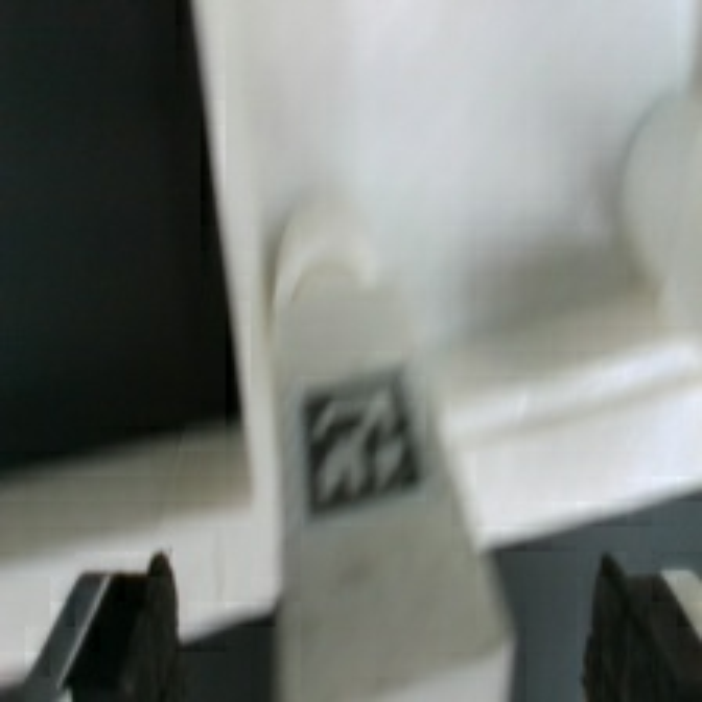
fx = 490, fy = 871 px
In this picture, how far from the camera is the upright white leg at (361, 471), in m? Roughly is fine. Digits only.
0.10
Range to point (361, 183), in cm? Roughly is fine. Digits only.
16
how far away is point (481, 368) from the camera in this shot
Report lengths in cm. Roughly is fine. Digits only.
15
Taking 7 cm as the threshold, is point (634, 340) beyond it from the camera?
yes
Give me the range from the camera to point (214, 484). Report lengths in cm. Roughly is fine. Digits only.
15
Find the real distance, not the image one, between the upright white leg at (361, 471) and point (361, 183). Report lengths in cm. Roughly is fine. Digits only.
7
